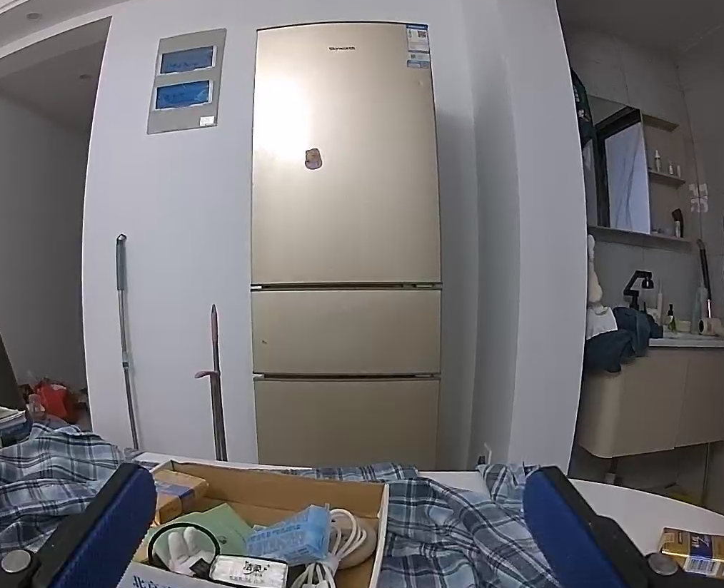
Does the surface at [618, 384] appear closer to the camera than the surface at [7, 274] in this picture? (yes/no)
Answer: Yes
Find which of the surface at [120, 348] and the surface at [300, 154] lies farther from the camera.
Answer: The surface at [120, 348]
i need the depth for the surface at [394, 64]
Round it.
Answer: 118 centimetres
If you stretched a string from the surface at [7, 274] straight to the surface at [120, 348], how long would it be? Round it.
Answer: 171 centimetres
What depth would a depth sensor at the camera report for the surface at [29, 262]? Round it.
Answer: 264 centimetres
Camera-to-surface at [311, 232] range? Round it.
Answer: 119 centimetres
